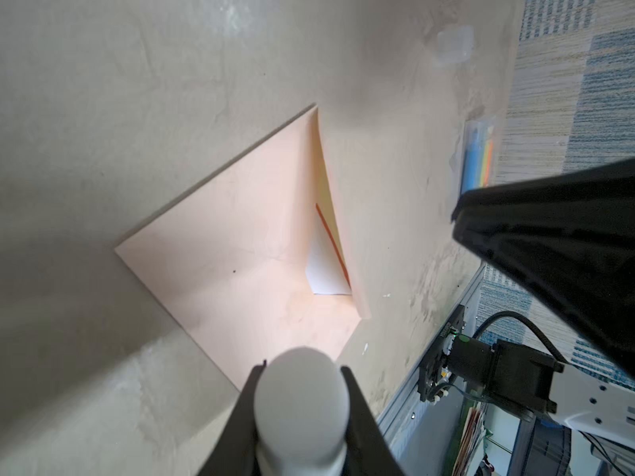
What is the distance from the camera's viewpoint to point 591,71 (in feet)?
1.664

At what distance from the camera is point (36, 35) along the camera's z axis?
0.205 feet

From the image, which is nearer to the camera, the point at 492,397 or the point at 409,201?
the point at 409,201

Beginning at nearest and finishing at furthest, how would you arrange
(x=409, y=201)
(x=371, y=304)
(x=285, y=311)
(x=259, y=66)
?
(x=259, y=66) < (x=285, y=311) < (x=371, y=304) < (x=409, y=201)

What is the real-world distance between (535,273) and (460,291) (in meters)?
0.457

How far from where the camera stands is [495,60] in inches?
15.84

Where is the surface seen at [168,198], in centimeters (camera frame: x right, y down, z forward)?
(-5.5, -1.4, 9.4)

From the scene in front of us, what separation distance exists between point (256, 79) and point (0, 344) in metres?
0.118

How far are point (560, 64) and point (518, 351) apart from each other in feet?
1.681

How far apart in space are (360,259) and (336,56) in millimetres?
129

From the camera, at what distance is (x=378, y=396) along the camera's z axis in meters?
0.295

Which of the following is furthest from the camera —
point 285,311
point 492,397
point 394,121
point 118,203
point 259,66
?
point 492,397

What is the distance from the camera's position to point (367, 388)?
0.269 metres

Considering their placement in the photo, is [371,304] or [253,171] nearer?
[253,171]

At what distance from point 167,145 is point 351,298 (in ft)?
0.521

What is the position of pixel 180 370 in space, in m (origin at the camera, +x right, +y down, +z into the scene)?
(-0.059, 0.052, 0.111)

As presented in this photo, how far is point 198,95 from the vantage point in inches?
3.74

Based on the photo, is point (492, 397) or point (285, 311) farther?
point (492, 397)

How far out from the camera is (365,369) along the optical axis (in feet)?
0.840

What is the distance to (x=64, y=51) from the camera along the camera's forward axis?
67 millimetres

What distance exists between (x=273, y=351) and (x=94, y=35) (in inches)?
5.71

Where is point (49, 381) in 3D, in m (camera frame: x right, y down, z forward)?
(-0.083, 0.042, 0.079)

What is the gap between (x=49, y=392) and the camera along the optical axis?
0.079m
